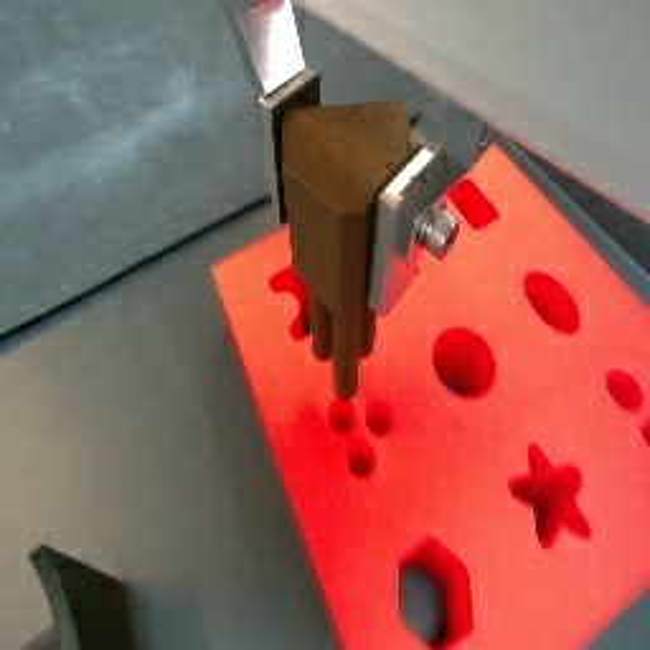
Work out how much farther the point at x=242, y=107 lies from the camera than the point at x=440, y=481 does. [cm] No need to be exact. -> 14
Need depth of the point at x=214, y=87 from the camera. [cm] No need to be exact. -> 33
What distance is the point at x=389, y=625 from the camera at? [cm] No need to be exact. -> 17
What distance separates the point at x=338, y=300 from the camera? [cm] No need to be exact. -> 14
